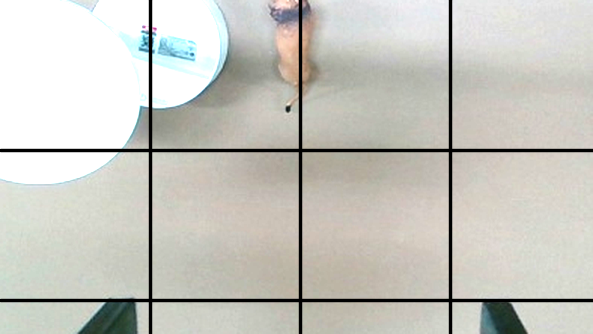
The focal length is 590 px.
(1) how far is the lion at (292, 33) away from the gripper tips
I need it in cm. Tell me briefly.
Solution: The gap between the jaw tips and the lion at (292, 33) is about 34.6 centimetres.
